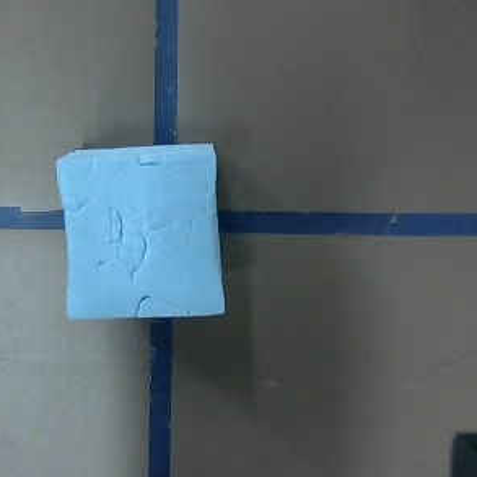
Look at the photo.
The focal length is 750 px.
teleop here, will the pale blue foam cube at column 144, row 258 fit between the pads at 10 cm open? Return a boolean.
true

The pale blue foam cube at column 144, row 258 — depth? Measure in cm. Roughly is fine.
approximately 28 cm

